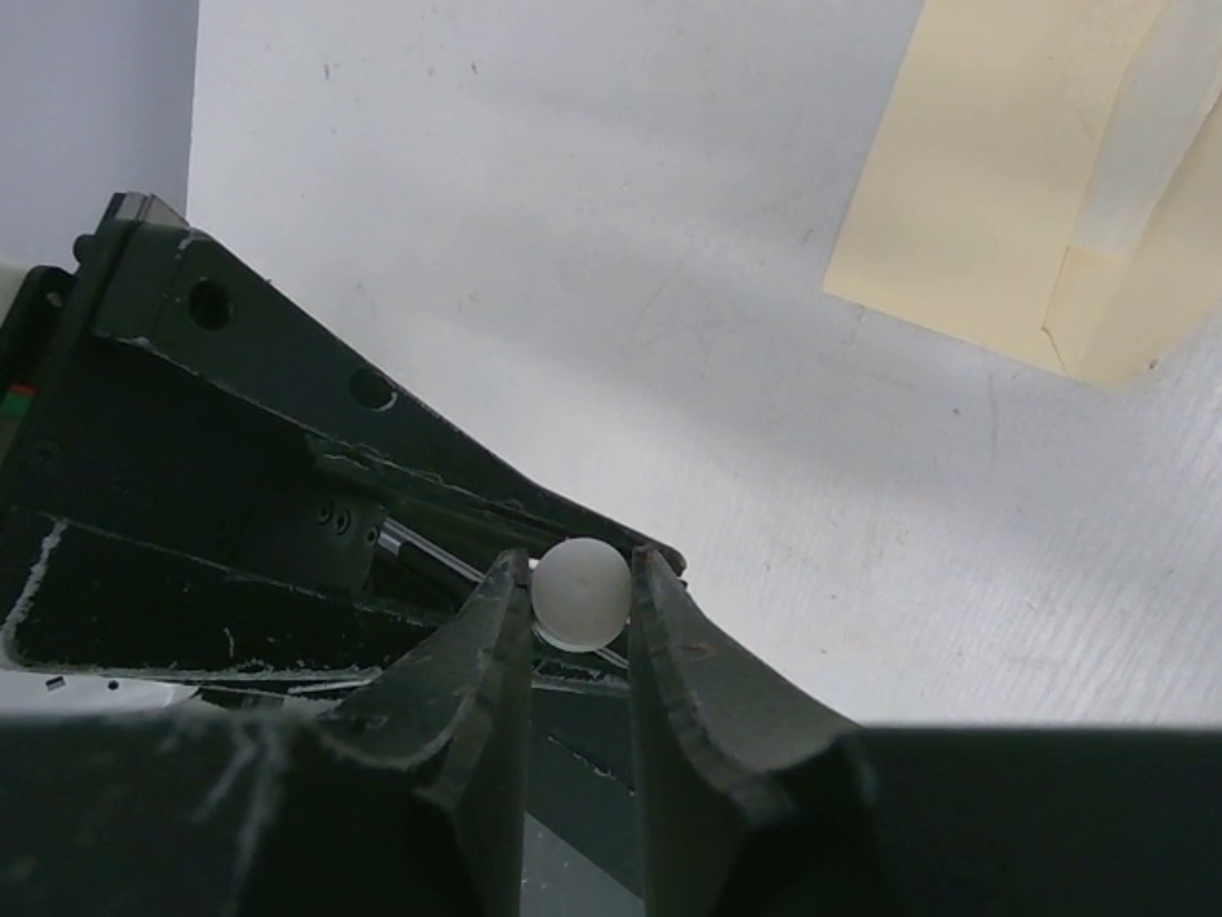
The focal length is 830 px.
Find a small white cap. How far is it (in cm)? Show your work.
Location: (581, 574)
Endpoints: (581, 539), (581, 652)
Span in pixels = 652 - 539 = 113 px
Real span ≈ 1.9 cm
Depth = focal length * real span / span in pixels = 830 * 1.9 / 113 = 14.0 cm
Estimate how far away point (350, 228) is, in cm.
55.9
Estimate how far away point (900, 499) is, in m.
0.374
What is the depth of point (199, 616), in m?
0.135
